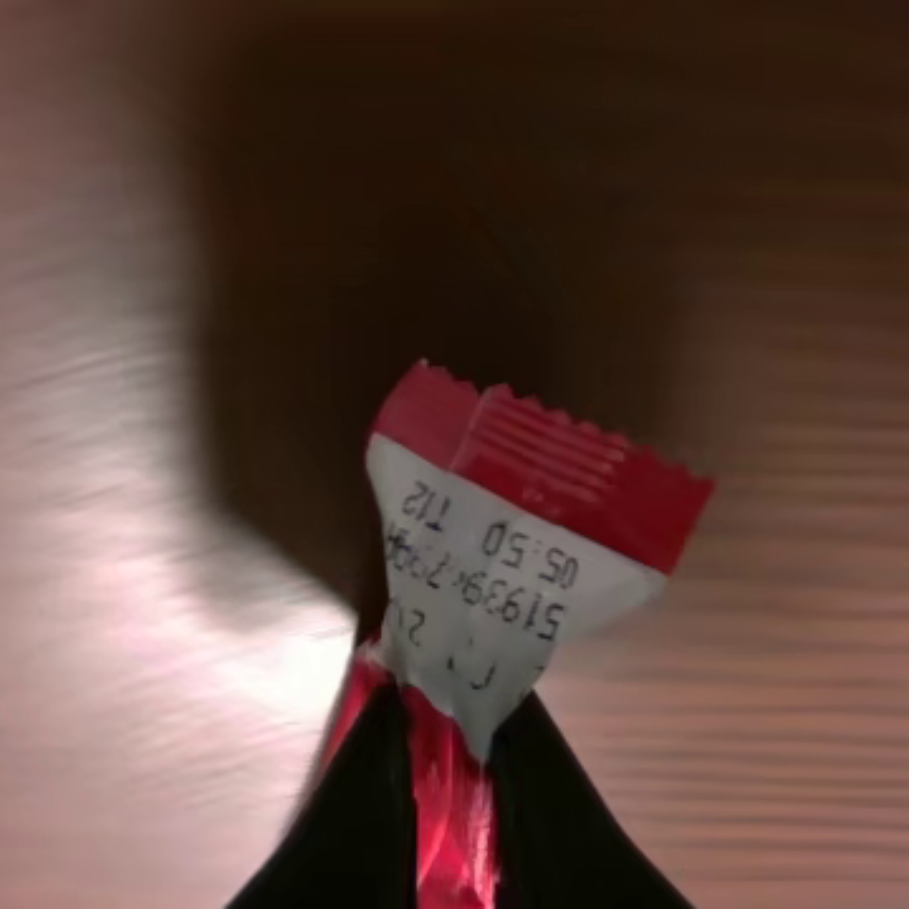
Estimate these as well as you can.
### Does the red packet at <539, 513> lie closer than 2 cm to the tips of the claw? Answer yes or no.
no

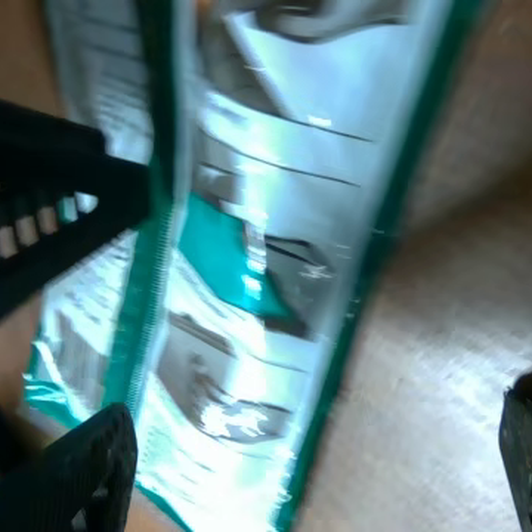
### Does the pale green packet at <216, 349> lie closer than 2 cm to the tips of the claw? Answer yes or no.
no

